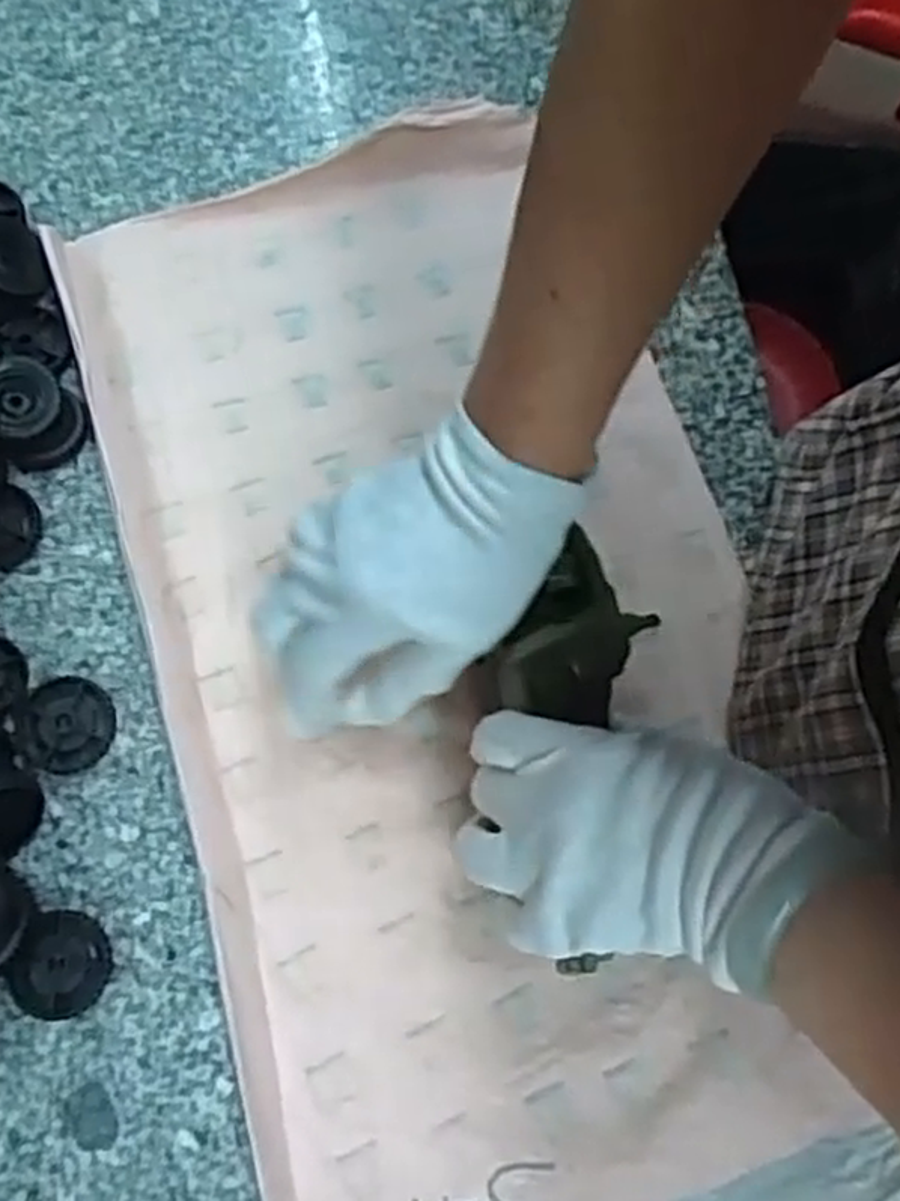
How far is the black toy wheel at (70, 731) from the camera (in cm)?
50.1
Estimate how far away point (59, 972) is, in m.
0.467
